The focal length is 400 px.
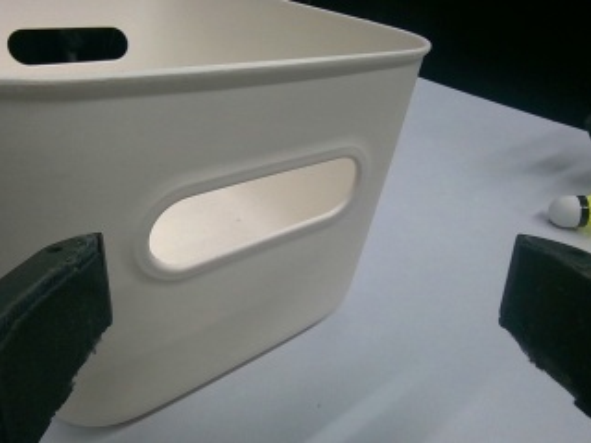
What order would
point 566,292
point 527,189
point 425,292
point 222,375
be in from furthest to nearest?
point 527,189 > point 425,292 > point 222,375 > point 566,292

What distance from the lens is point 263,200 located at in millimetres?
304

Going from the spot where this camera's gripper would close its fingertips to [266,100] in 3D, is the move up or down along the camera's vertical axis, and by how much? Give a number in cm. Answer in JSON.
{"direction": "up", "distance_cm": 4.5}

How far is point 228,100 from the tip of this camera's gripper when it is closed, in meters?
0.048

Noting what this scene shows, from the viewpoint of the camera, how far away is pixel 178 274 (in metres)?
0.138

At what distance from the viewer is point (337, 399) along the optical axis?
0.643ft

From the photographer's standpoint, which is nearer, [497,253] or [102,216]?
[102,216]

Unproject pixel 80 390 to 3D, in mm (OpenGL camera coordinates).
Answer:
(-81, -64, -145)

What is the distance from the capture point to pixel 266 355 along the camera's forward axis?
212 mm

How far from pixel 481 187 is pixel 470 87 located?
47.1 centimetres

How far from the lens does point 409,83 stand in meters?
0.167

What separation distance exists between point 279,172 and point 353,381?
0.400 feet

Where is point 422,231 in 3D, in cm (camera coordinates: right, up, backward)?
(10.1, -0.8, -32.8)

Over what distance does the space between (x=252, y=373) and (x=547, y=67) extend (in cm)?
74.0

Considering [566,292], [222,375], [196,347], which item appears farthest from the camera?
[222,375]

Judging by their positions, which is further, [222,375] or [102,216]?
[222,375]

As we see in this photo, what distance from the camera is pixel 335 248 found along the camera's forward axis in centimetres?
19.8

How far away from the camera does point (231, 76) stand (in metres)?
0.110

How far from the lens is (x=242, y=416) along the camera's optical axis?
183 mm

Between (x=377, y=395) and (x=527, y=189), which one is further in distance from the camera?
(x=527, y=189)

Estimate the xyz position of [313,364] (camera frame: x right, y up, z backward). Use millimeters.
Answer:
(9, -75, -211)

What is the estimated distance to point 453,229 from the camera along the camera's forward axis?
335 mm

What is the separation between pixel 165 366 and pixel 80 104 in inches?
4.50

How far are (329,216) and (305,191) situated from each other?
86 millimetres

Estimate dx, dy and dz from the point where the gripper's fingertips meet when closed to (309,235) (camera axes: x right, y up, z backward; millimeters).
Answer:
(4, 1, -63)

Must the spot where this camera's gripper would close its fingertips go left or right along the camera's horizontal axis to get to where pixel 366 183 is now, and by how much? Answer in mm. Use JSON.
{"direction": "right", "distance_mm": 30}

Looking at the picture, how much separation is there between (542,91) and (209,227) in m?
0.679
